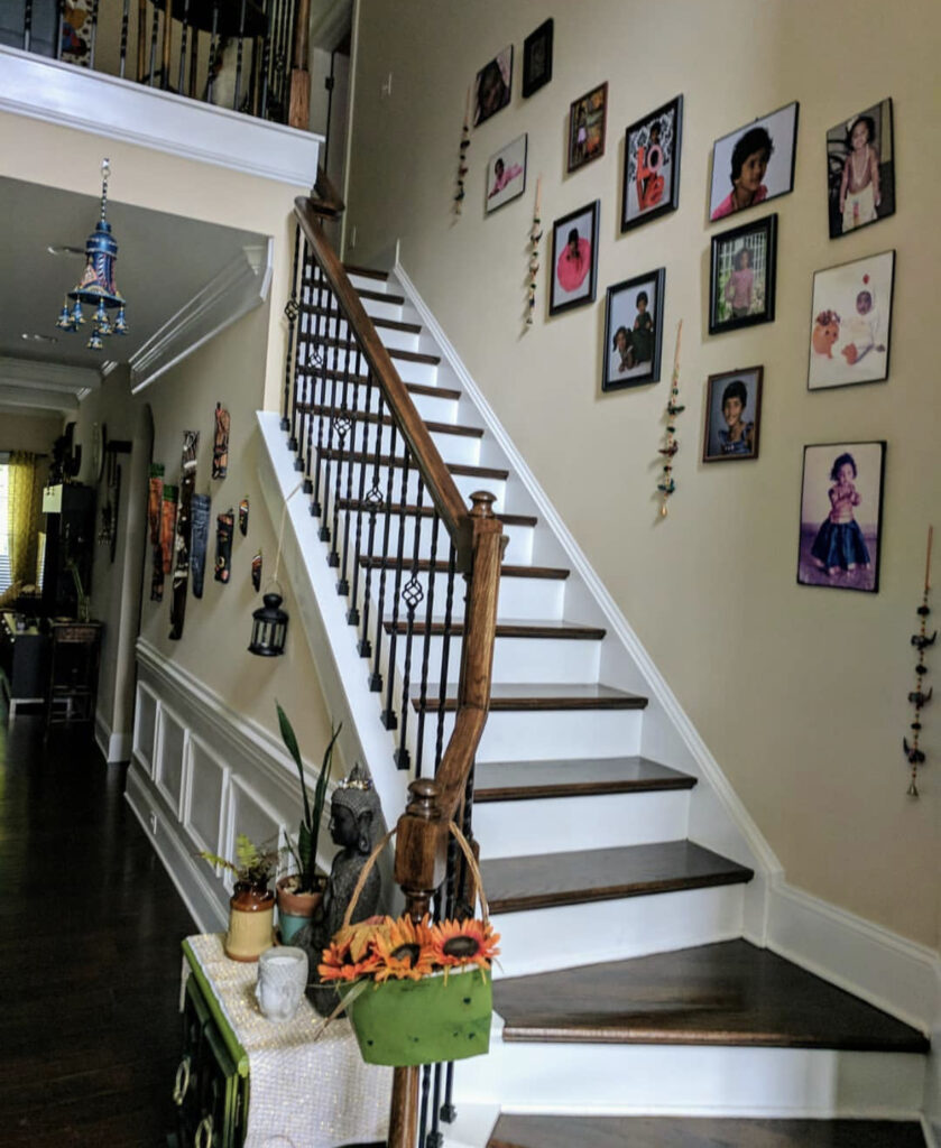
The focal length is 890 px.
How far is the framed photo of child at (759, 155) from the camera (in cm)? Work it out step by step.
Edges: (796, 102), (710, 222)
True size ≈ 44.9 cm
Apparent size = √((796 - 710)² + (222 - 102)²) = 148 px
Distance = focal length · true size / apparent size = 890 · 44.9 / 148 = 270.0 cm
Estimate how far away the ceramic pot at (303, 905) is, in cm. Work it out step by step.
Edges: (294, 874), (294, 944)
True size ≈ 17.8 cm
Apparent size = 944 - 874 = 70 px
Distance = focal length · true size / apparent size = 890 · 17.8 / 70 = 226.3 cm
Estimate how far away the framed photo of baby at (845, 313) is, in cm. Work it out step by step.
Edges: (854, 260), (847, 387)
True size ≈ 33.7 cm
Apparent size = √((854 - 847)² + (387 - 260)²) = 127 px
Distance = focal length · true size / apparent size = 890 · 33.7 / 127 = 236.2 cm
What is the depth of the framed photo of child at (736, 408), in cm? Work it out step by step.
Edges: (736, 370), (731, 461)
True size ≈ 27.9 cm
Apparent size = √((736 - 731)² + (461 - 370)²) = 91 px
Distance = focal length · true size / apparent size = 890 · 27.9 / 91 = 272.9 cm
